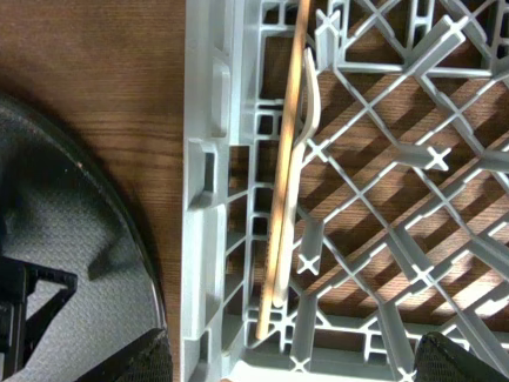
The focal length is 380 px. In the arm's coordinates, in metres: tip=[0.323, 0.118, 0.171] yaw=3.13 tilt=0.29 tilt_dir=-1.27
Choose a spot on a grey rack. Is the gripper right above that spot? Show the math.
Grey rack: pixel (203, 176)
Going straight down, the gripper lands at: (312, 253)
Gap right in the picture ~ -0.054 m
Gap up in the picture ~ 0.036 m
Picture right, in the arm's axes = (cos(yaw), sin(yaw)) = (cos(3.13), sin(3.13)) = (-1.000, 0.012)
Picture up, in the arm's axes = (-sin(yaw), cos(yaw)) = (-0.012, -1.000)
Move = gap right * picture right + gap up * picture up = -0.054 * (-1.000, 0.012) + 0.036 * (-0.012, -1.000) = (0.054, -0.037) m
New position = tip + move = (0.323, 0.118) + (0.054, -0.037) = (0.377, 0.081) m
Distance to move = sqrt(0.054**2 + (-0.037)**2) = 0.065 m
Lined up (within 0.02 m)? 0.065 >= 0.02, so no
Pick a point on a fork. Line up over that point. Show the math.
Fork: pixel (286, 245)
Going straight down, the gripper lands at: (312, 253)
Gap right in the picture ~ -0.019 m
Gap up in the picture ~ -0.009 m (as if seen from straight overhead; perspective puts the point's pixel above the landing spot)
Picture right, in the arm's axes = (cos(yaw), sin(yaw)) = (cos(3.13), sin(3.13)) = (-1.000, 0.012)
Picture up, in the arm's axes = (-sin(yaw), cos(yaw)) = (-0.012, -1.000)
Move = gap right * picture right + gap up * picture up = -0.019 * (-1.000, 0.012) + (-0.009) * (-0.012, -1.000) = (0.019, 0.009) m
New position = tip + move = (0.323, 0.118) + (0.019, 0.009) = (0.342, 0.127) m
Distance to move = sqrt(0.019**2 + 0.009**2) = 0.021 m
Lined up already (within 0.02 m)? 0.021 >= 0.02, so no
